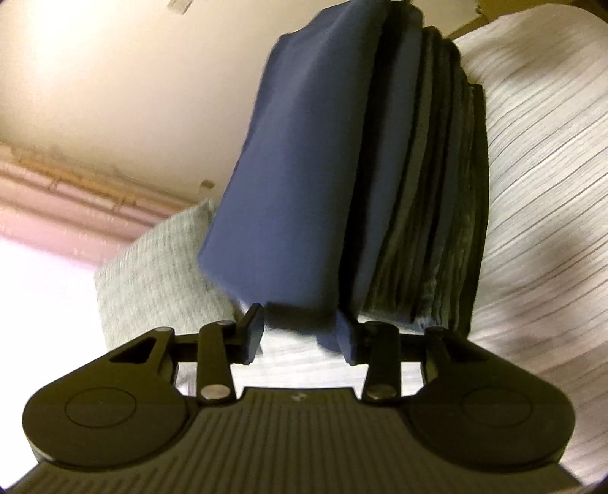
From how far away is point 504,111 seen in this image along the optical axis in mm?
263

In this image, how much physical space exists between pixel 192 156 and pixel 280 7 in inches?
31.92

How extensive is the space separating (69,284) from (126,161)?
65.6 centimetres

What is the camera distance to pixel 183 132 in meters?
1.130

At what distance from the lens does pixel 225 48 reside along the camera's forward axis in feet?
2.734

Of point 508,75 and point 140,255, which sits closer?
point 508,75

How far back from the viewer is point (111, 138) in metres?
1.019

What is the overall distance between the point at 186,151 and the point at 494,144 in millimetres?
1280

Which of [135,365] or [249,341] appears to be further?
[249,341]

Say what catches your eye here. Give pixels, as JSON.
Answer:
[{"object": "striped bed", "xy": [539, 160]}, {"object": "navy cloth", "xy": [300, 163]}]

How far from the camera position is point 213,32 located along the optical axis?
763 mm

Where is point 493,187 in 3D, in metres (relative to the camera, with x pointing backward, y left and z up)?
(-0.271, -0.223, 0.073)

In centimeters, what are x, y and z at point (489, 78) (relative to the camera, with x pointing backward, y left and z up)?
(-27.6, -26.0, 24.0)

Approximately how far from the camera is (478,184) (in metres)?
0.260

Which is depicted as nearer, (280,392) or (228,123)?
(280,392)

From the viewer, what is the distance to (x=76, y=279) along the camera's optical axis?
37.48 inches

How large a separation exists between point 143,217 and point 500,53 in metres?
1.250

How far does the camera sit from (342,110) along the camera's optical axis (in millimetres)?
131
